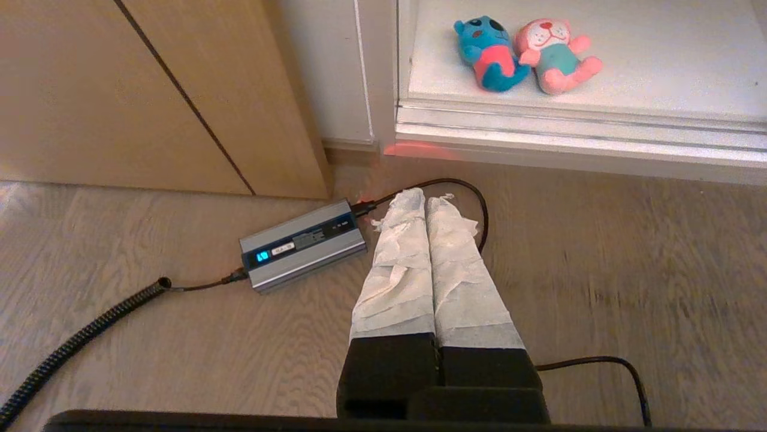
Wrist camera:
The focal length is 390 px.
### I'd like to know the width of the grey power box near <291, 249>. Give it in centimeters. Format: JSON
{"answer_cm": 10.6}

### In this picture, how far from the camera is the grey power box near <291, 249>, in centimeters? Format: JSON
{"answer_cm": 72.3}

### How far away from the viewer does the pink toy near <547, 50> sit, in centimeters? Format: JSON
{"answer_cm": 77.8}

